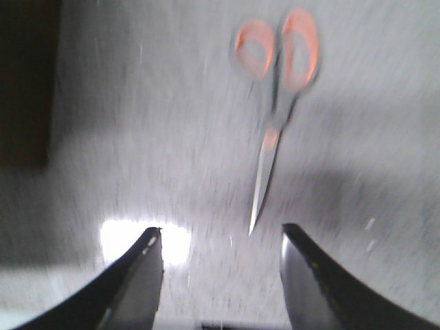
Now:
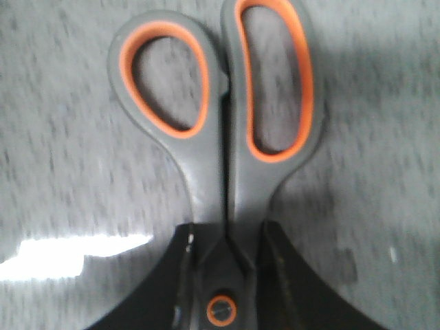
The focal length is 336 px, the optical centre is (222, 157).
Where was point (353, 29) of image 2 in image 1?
[338, 47]
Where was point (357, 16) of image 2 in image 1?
[340, 41]
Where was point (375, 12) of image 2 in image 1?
[349, 40]
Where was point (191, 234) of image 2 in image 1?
on the gripper
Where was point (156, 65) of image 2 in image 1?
[251, 57]
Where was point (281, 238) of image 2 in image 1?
on the gripper
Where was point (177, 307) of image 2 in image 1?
on the gripper
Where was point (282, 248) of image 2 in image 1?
on the gripper
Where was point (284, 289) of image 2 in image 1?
on the gripper
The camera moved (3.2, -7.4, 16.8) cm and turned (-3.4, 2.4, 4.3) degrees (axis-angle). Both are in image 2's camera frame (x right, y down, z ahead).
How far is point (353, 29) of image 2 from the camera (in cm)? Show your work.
Match in image 1: (338, 47)
Lens distortion: small
Without the rotation = (338, 47) rotated by (3.4, -2.4, -4.3) degrees = (316, 18)
Disparity in x = 316 − 353 = -37 px
Pixels from centre = 316 − 222 = 94 px
Depth = (focal length × move right − pixels from centre × move ahead) ÷ disparity = (336 × 3.2 − 94 × 16.8) ÷ (-37) = (1075.2 − 1579.2) ÷ (-37) = -504 ÷ (-37) = 13.6 cm
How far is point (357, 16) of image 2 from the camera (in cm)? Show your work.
Match in image 1: (340, 41)
Lens distortion: small
Without the rotation = (340, 41) rotated by (3.4, -2.4, -4.3) degrees = (317, 12)
Disparity in x = 317 − 357 = -40 px
Pixels from centre = 317 − 222 = 95 px
Depth = (focal length × move right − pixels from centre × move ahead) ÷ disparity = (336 × 3.2 − 95 × 16.8) ÷ (-40) = (1075.2 − 1596) ÷ (-40) = -520.8 ÷ (-40) = 13.0 cm
